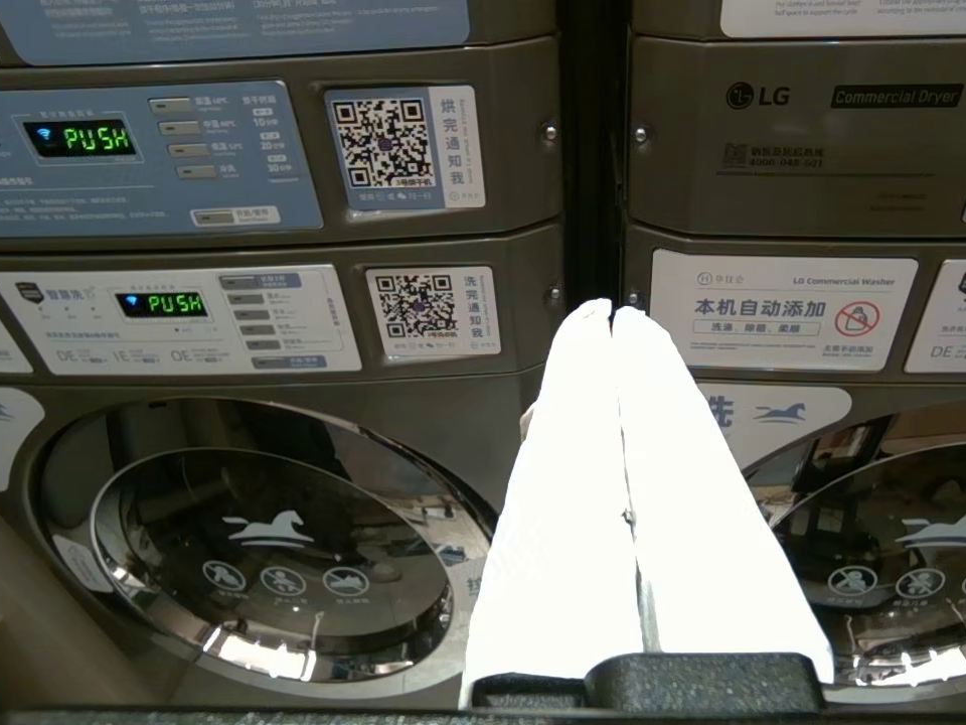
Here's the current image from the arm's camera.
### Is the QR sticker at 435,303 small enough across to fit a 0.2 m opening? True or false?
True.

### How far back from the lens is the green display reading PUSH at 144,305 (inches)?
21.7 in.

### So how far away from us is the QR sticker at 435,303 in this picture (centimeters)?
55.1 cm.

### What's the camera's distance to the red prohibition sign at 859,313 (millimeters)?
524 mm.

